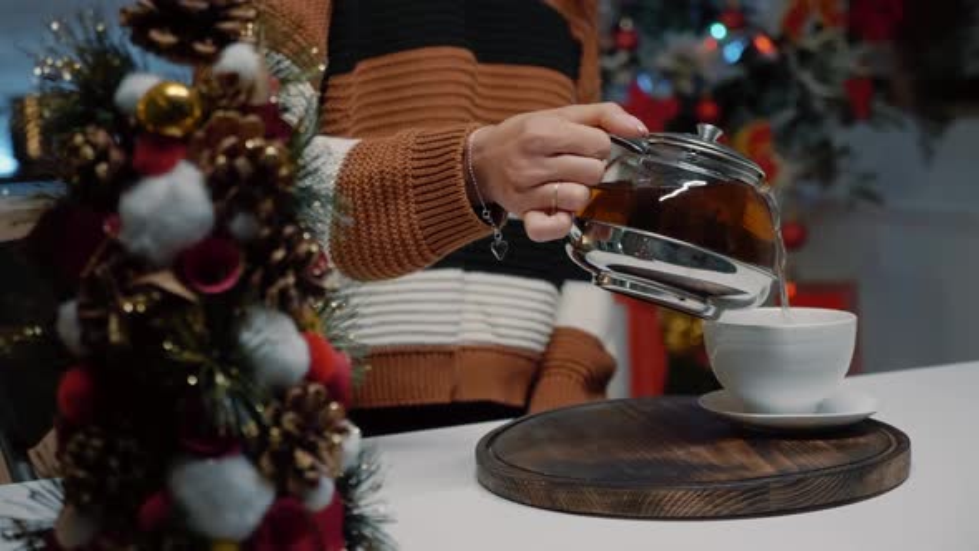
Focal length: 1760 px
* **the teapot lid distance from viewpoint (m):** 1.34
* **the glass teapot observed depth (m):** 1.33
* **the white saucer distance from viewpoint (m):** 1.39
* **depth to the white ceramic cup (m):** 1.39
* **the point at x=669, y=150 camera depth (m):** 1.34
